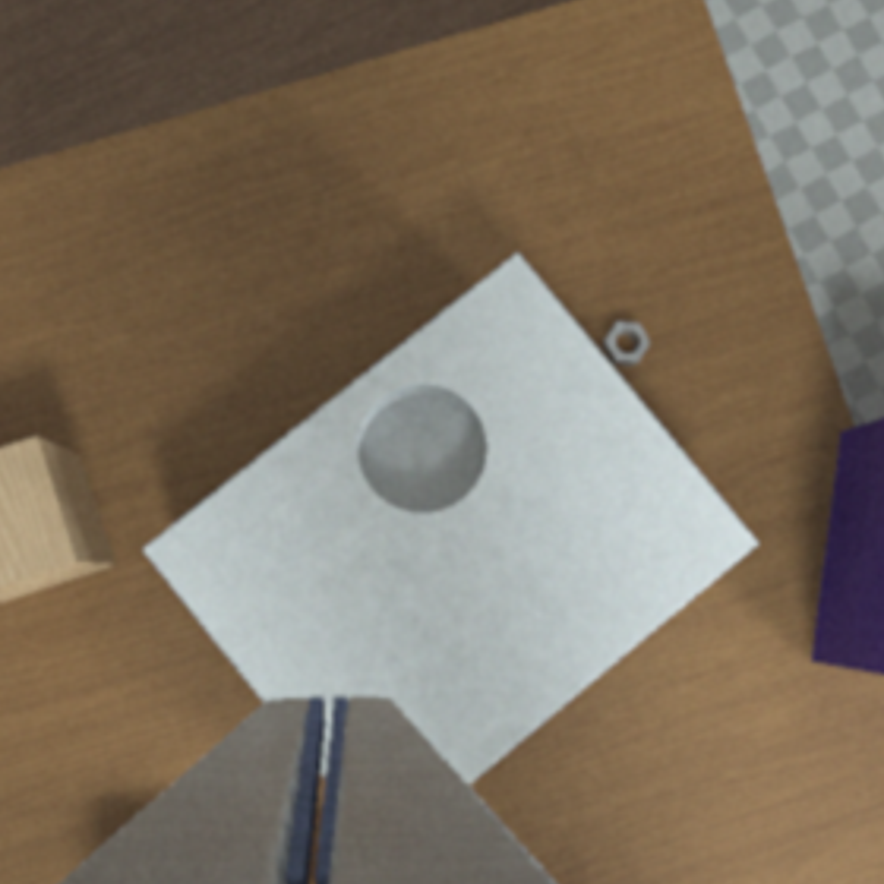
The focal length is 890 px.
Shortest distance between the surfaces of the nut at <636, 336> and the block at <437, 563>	0.8 in
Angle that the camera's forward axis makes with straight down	10°
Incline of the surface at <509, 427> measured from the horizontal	0°
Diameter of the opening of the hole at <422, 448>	1.8 in
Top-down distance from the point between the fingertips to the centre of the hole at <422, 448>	2.7 in
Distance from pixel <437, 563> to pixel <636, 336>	5.6 in
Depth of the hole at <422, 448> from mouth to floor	0.8 in
